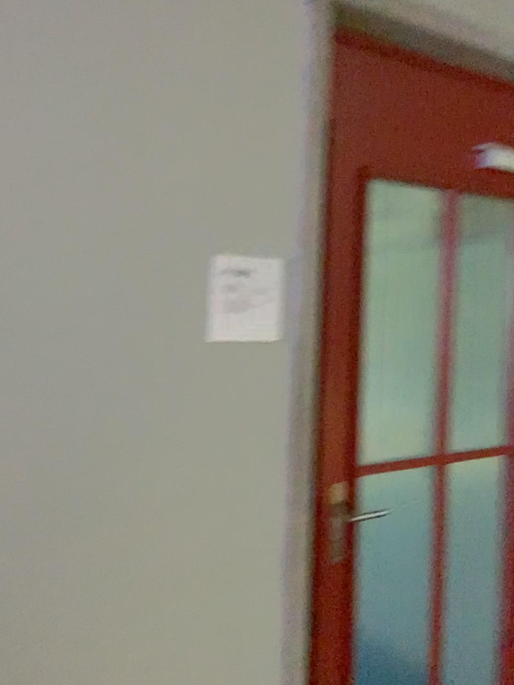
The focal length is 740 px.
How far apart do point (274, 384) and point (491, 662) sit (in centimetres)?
165

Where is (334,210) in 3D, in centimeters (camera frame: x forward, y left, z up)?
(206, -22, 37)

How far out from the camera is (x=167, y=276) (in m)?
1.70

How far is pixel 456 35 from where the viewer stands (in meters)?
2.19

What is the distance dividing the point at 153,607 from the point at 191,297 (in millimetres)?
726

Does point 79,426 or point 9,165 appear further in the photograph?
point 79,426

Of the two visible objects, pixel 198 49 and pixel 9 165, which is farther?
pixel 198 49

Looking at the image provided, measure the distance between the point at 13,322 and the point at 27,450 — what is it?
27cm

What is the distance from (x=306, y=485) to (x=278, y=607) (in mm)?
321

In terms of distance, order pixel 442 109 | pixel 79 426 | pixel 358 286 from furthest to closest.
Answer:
pixel 442 109, pixel 358 286, pixel 79 426

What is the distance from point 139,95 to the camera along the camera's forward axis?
5.34 feet

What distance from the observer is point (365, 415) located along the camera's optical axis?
7.27 feet

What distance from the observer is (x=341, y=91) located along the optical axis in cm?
206

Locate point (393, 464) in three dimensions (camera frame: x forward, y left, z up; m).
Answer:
(2.29, -0.42, -0.38)

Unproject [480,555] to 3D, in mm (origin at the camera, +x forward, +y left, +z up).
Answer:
(2914, -871, -827)

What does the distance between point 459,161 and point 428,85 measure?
264 millimetres

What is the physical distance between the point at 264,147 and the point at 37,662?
1.29 metres

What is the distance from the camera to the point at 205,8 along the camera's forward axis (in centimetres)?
171

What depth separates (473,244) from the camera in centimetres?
297

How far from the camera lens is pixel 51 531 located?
1570 mm

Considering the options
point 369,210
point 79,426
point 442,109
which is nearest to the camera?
point 79,426

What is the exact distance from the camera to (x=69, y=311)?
5.14ft

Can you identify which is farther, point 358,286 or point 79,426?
point 358,286
